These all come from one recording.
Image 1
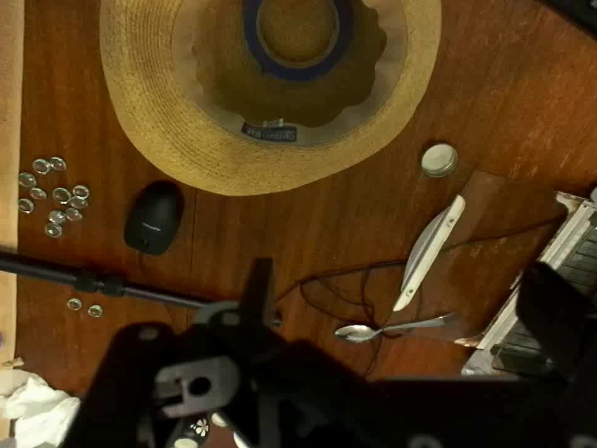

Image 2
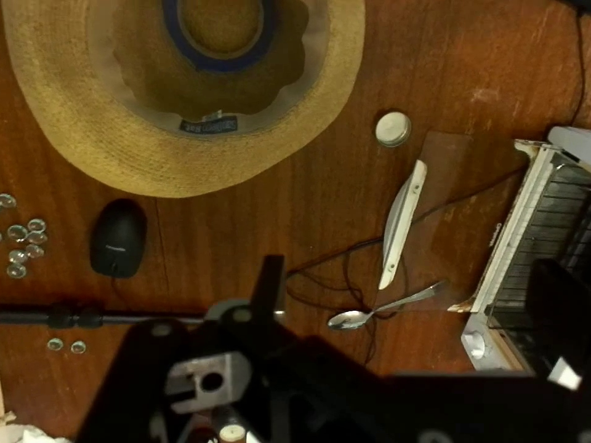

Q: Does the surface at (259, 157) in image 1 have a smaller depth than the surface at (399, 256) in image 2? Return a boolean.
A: true
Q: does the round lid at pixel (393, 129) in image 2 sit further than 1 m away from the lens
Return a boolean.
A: false
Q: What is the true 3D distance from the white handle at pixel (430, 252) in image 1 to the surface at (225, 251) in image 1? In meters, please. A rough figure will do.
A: 0.28
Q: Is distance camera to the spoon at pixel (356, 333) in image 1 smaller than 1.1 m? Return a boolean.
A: true
